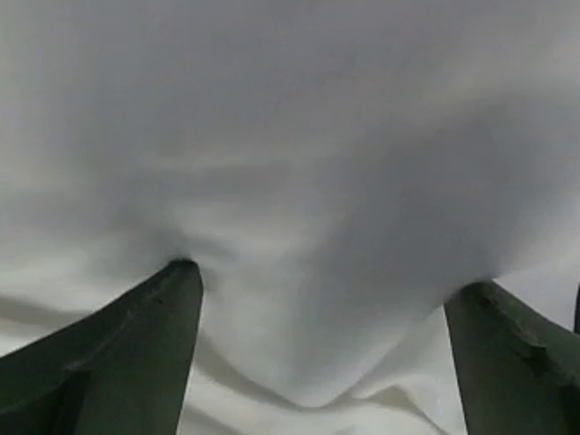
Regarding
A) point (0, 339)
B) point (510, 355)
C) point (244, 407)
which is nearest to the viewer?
point (510, 355)

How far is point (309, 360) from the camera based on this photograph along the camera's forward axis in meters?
0.166

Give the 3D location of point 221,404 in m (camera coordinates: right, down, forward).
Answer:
(-0.017, 0.047, 0.175)

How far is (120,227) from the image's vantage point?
13.7 centimetres

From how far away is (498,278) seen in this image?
0.508ft

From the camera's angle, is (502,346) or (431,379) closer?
(502,346)

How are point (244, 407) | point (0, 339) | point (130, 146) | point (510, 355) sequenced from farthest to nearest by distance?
point (244, 407) > point (0, 339) > point (130, 146) > point (510, 355)

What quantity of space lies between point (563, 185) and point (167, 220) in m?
0.081

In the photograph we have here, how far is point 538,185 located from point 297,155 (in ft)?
0.166

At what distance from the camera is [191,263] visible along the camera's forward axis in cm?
14.4

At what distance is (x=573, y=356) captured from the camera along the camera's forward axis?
0.302ft

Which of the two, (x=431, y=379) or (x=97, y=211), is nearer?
(x=97, y=211)

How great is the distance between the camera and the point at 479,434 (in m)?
0.121

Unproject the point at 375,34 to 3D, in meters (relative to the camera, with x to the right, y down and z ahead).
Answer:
(0.014, -0.030, 0.112)

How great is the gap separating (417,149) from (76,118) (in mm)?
62

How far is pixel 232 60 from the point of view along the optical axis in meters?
0.114

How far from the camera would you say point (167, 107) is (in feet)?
0.391

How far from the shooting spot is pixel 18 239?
0.138m

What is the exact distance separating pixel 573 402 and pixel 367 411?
0.112m

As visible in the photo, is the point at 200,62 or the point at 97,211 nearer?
the point at 200,62

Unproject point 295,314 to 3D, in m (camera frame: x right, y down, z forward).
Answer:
(0.001, 0.022, 0.156)

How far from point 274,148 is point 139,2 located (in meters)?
0.036

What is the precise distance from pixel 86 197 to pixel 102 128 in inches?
0.66
